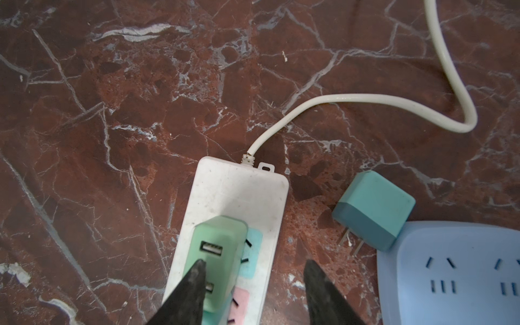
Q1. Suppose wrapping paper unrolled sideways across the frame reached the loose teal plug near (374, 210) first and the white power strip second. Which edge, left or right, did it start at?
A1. right

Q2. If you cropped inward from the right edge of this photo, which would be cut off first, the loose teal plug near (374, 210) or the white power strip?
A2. the loose teal plug

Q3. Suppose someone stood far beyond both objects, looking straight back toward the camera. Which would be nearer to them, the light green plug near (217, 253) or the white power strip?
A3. the white power strip

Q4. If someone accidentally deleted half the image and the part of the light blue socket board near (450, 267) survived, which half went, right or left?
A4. left

